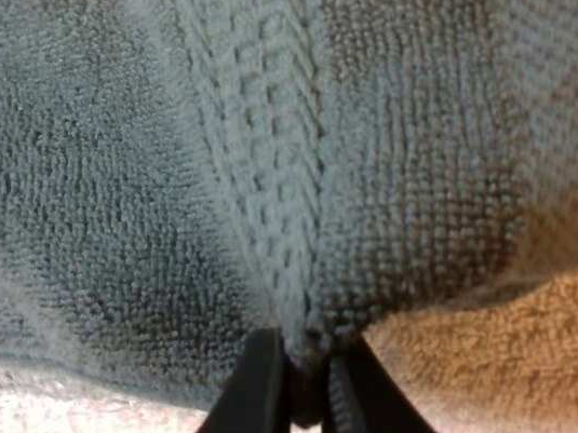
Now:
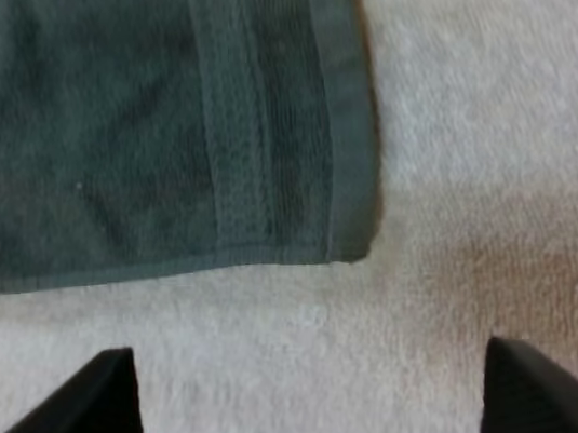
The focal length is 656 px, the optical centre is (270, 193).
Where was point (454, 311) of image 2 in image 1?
out of view
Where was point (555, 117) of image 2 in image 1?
out of view
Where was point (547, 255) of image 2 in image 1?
out of view
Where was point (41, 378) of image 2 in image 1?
out of view
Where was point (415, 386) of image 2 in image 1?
out of view
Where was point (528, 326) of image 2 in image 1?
out of view
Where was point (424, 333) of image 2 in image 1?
out of view
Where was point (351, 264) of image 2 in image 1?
out of view
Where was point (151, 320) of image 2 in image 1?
out of view
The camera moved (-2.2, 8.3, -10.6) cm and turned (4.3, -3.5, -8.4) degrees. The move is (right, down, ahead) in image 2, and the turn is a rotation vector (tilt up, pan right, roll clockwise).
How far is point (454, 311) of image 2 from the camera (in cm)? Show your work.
In image 1: out of view, so can't triangulate
Depth ≈ 25.0 cm
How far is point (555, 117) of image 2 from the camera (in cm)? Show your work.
In image 1: out of view, so can't triangulate
Depth ≈ 23.8 cm
